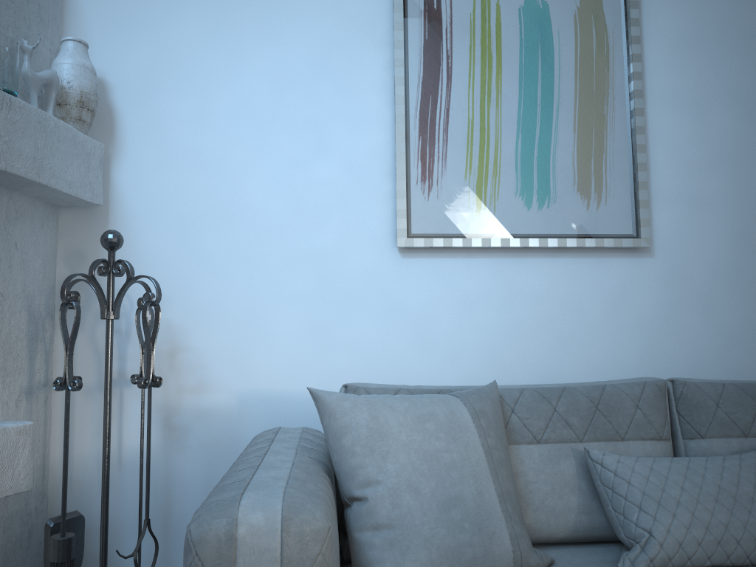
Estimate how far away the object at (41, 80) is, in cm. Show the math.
Opposite edges: (26, 40), (50, 115)
Actual span ~ 25.1 cm
Span in the image = sqrt((50 - 26)**2 + (115 - 40)**2) = 79 px
Focal length ~ 650 px
Depth = focal length * actual span / span in the image = 650 * 25.1 / 79 = 206.5 cm
